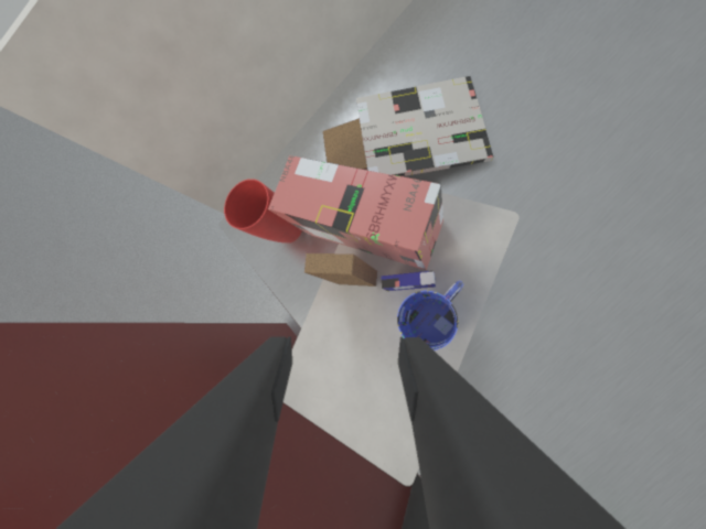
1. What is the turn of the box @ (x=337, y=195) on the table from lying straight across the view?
21 deg
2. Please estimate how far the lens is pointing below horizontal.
68 deg
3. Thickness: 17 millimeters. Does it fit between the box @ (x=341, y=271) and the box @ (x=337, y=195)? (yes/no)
yes
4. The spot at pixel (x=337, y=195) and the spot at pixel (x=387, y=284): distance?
153 millimeters
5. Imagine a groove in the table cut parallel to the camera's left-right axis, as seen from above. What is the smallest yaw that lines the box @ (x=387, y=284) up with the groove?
3 deg
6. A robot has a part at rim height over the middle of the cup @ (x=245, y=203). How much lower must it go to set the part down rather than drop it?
127 millimeters
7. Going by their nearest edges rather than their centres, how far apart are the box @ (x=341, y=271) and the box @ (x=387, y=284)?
17 millimeters
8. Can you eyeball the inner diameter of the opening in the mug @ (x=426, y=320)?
72 millimeters
